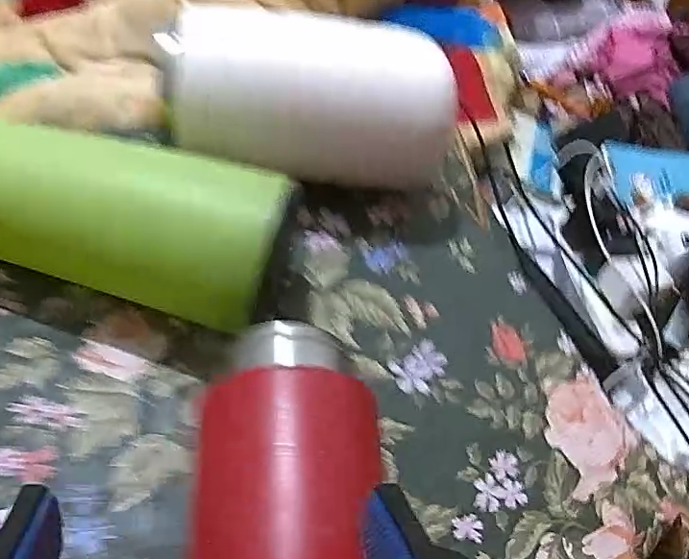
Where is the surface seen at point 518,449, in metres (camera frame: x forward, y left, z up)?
(0.238, -0.076, -0.069)

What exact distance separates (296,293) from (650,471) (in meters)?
0.191

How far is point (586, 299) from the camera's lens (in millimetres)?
571

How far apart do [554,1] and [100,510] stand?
3.887ft

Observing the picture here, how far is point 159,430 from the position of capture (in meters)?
0.208

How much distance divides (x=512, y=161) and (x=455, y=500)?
0.605m

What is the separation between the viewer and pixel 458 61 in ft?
2.078

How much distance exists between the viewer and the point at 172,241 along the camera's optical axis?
202 millimetres

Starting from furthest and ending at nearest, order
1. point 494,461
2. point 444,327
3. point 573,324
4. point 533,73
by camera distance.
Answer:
point 533,73
point 573,324
point 444,327
point 494,461

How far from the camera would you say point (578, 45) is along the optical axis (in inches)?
40.45

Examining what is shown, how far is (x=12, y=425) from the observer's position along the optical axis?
0.636 ft

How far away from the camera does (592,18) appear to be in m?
1.057

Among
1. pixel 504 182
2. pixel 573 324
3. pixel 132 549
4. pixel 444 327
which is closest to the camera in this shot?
pixel 132 549

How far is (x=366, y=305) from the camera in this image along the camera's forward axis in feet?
0.881

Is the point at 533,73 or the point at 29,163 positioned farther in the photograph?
the point at 533,73

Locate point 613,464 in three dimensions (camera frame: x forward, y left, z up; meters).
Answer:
(0.244, -0.128, -0.079)

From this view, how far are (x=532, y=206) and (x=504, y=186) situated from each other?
4.9 cm

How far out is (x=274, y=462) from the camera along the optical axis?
151 millimetres

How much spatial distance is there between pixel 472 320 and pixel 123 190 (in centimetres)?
16.7

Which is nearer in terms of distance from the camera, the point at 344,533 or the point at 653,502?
the point at 344,533

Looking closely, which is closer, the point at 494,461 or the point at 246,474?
the point at 246,474

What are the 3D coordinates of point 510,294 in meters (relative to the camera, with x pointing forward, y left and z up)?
(0.295, -0.085, -0.006)
